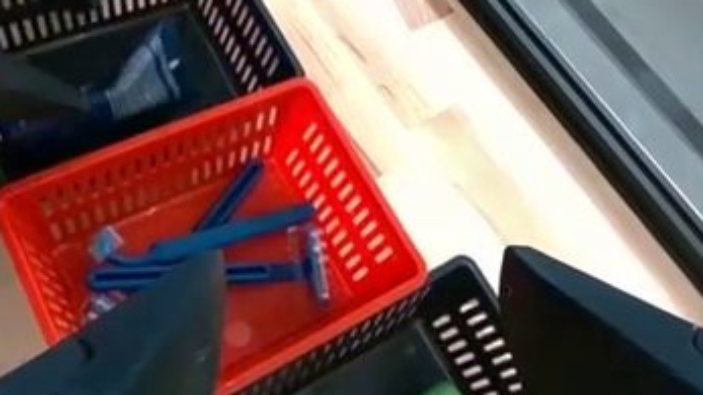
**Question:** What depth would a depth sensor at the camera report for the spot at pixel (669, 102) in cm?
**Answer:** 171.6 centimeters

**Question:** Compute the norm of the vector from the spot at pixel (300, 25) to the spot at pixel (479, 9). Report lengths in cm.
**Answer:** 12.1 centimeters

**Question:** What depth does the camera see the spot at pixel (596, 120) at in cm?
**Answer:** 41.1 centimeters

**Question:** How far does the spot at pixel (181, 308) lie from the point of view of this shot in cm?
**Answer:** 8.1 centimeters

